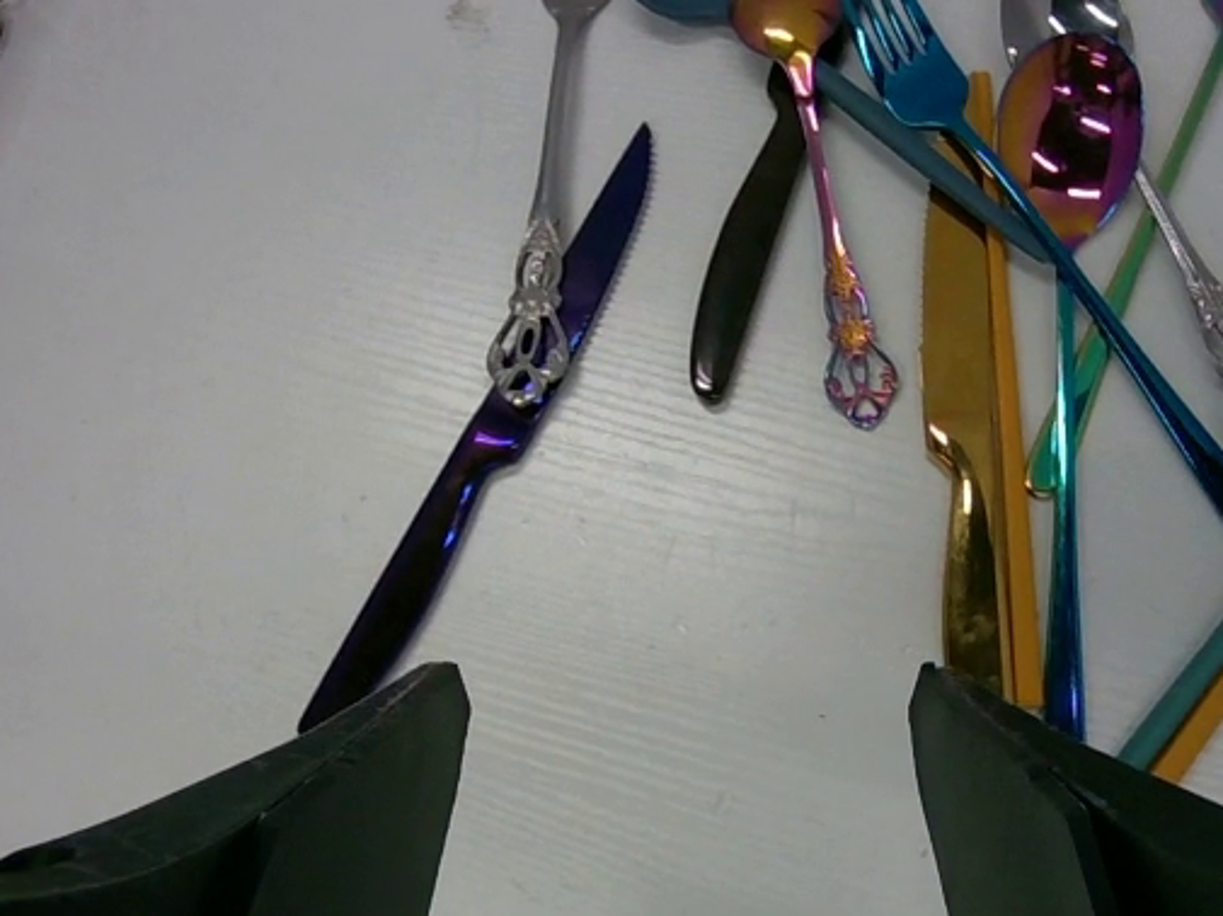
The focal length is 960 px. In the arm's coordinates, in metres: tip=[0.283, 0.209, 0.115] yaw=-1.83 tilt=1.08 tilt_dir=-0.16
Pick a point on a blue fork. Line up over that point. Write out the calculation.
Blue fork: at (923, 86)
Where the gripper would land: (759, 718)
Error right in the picture ≈ 0.052 m
Error up in the picture ≈ 0.181 m
Picture right, in the arm's axes = (cos(yaw), sin(yaw)) = (cos(-1.83), sin(-1.83)) = (-0.256, -0.967)
Picture up, in the arm's axes = (-sin(yaw), cos(yaw)) = (0.967, -0.256)
Move = error right · picture right + error up · picture up = 0.052 · (-0.256, -0.967) + 0.181 · (0.967, -0.256) = (0.162, -0.097) m
Target = tip + move = (0.283, 0.209) + (0.162, -0.097) = (0.445, 0.112) m
Length of the move = √(0.162² + (-0.097)²) = 0.189 m
Already lined up (within 0.02 m)? 0.189 ≥ 0.02, so no
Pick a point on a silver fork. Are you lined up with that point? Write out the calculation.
Silver fork: at (526, 362)
Where the gripper would land: (759, 718)
Error right in the picture ≈ -0.066 m
Error up in the picture ≈ 0.105 m
Picture right, in the arm's axes = (cos(yaw), sin(yaw)) = (cos(-1.83), sin(-1.83)) = (-0.256, -0.967)
Picture up, in the arm's axes = (-sin(yaw), cos(yaw)) = (0.967, -0.256)
Move = error right · picture right + error up · picture up = -0.066 · (-0.256, -0.967) + 0.105 · (0.967, -0.256) = (0.118, 0.037) m
Target = tip + move = (0.283, 0.209) + (0.118, 0.037) = (0.401, 0.246) m
Length of the move = √(0.118² + 0.037²) = 0.124 m
Lined up (within 0.02 m)? 0.124 ≥ 0.02, so no
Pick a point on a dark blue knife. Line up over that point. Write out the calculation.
Dark blue knife: at (504, 422)
Where the gripper would land: (759, 718)
Error right in the picture ≈ -0.074 m
Error up in the picture ≈ 0.088 m
Picture right, in the arm's axes = (cos(yaw), sin(yaw)) = (cos(-1.83), sin(-1.83)) = (-0.256, -0.967)
Picture up, in the arm's axes = (-sin(yaw), cos(yaw)) = (0.967, -0.256)
Move = error right · picture right + error up · picture up = -0.074 · (-0.256, -0.967) + 0.088 · (0.967, -0.256) = (0.104, 0.049) m
Target = tip + move = (0.283, 0.209) + (0.104, 0.049) = (0.387, 0.258) m
Length of the move = √(0.104² + 0.049²) = 0.115 m
Already lined up (within 0.02 m)? 0.115 ≥ 0.02, so no
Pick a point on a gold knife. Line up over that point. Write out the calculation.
Gold knife: at (972, 425)
Where the gripper would land: (759, 718)
Error right in the picture ≈ 0.060 m
Error up in the picture ≈ 0.078 m
Picture right, in the arm's axes = (cos(yaw), sin(yaw)) = (cos(-1.83), sin(-1.83)) = (-0.256, -0.967)
Picture up, in the arm's axes = (-sin(yaw), cos(yaw)) = (0.967, -0.256)
Move = error right · picture right + error up · picture up = 0.060 · (-0.256, -0.967) + 0.078 · (0.967, -0.256) = (0.060, -0.078) m
Target = tip + move = (0.283, 0.209) + (0.060, -0.078) = (0.343, 0.131) m
Length of the move = √(0.060² + (-0.078)²) = 0.098 m
Already lined up (within 0.02 m)? 0.098 ≥ 0.02, so no
